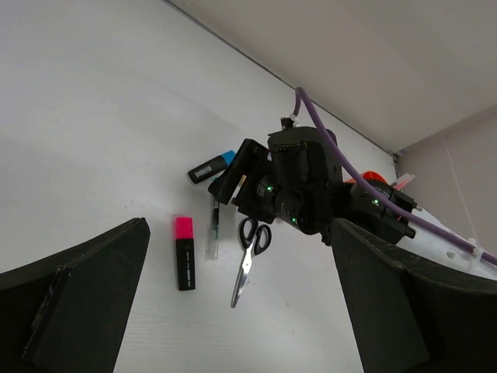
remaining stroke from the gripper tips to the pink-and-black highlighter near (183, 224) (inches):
6.3
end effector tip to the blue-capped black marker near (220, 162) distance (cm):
38.9
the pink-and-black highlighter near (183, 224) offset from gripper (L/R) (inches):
3.6 left
